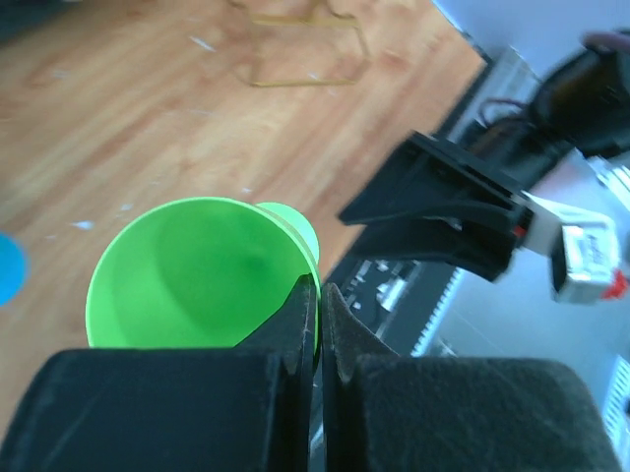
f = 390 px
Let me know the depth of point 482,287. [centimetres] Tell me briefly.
The depth of point 482,287 is 55.1 centimetres.
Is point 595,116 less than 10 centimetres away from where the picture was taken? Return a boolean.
False
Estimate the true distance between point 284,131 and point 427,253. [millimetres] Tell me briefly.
The segment joining point 284,131 and point 427,253 has a length of 256 millimetres.
